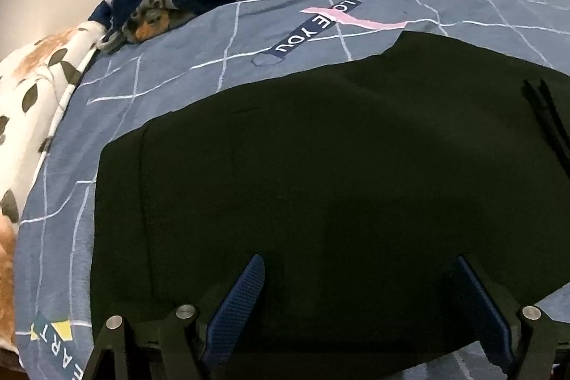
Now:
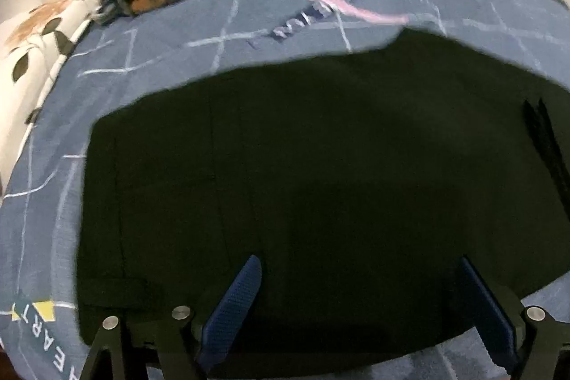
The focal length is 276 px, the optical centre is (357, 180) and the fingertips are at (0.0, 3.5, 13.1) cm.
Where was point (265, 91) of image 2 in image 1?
[269, 108]
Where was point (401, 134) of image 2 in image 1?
[407, 139]
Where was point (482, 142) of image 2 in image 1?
[490, 140]
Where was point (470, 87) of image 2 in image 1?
[475, 86]
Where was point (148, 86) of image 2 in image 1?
[156, 110]
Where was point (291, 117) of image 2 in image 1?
[297, 131]
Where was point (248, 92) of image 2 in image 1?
[253, 110]
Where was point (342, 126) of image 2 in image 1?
[347, 136]
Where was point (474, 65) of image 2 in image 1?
[477, 64]
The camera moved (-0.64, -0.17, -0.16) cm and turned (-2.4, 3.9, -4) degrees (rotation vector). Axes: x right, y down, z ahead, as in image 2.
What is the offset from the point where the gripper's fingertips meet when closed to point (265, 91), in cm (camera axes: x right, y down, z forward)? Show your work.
In image 1: (269, 108)
Lens distortion: too large to triangulate
Estimated depth ≈ 16.1 cm
Right of the camera ≈ -5.8 cm
Down from the camera ≈ -5.6 cm
From the fingertips = (right, down, depth) − fingertips = (-5.8, -5.6, 16.1) − (0.0, 3.5, 13.1) = (-5.8, -9.1, 3.0) cm
Between the fingers? no
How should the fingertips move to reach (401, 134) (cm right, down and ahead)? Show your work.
In image 1: (407, 139)
Lens distortion: small
With the camera's turn undone = (407, 139) rotated by (2.4, -3.9, 4) degrees = (391, 131)
Disparity in x = 391 − 401 = -10 px
Pixels from centre = 391 − 357 = 34 px
Depth = (focal length × move right − pixels from centre × move ahead) ÷ disparity = (276 × (-0.64) − 34 × (-0.16)) ÷ (-10) = (-176.64 − (-5.44)) ÷ (-10) = -171.2 ÷ (-10) = 17.1 cm
Right of the camera = (x − centre x) × depth ÷ focal length = (401 − 357) × 17.1 ÷ 276 = 2.7 cm
Down from the camera = (y − centre y) × depth ÷ focal length = (134 − 180) × 17.1 ÷ 276 = -2.9 cm
From the fingertips = (right, down, depth) − fingertips = (2.7, -2.9, 17.1) − (0.0, 3.5, 13.1) = (2.7, -6.4, 4.0) cm
Between the fingers? no
